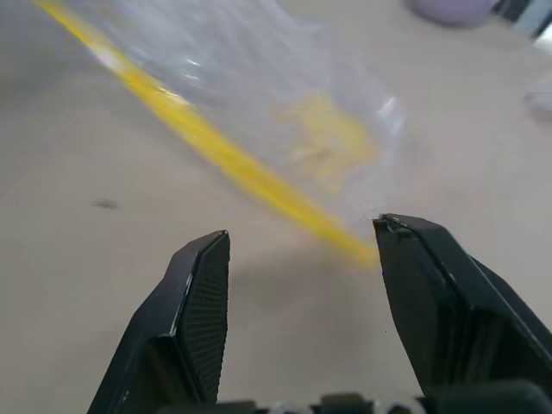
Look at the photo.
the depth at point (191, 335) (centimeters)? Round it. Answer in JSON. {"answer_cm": 6}
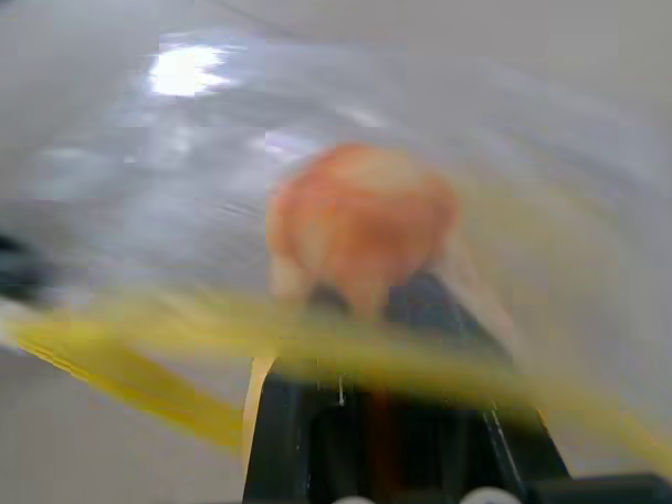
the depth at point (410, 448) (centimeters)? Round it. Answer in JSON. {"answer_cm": 7}
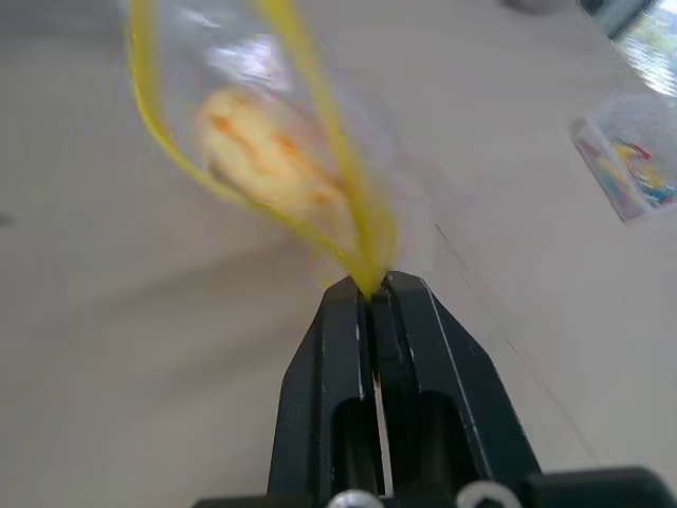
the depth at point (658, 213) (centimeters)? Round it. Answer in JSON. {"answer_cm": 34}
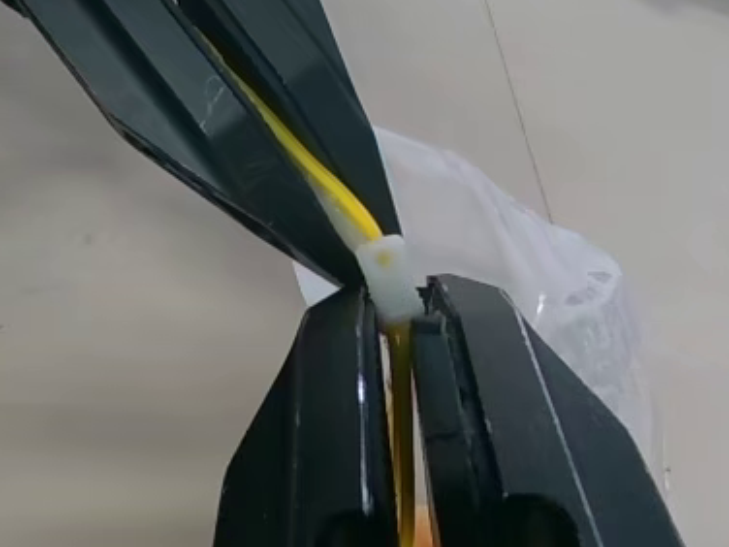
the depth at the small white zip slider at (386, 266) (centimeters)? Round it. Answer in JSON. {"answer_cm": 9}
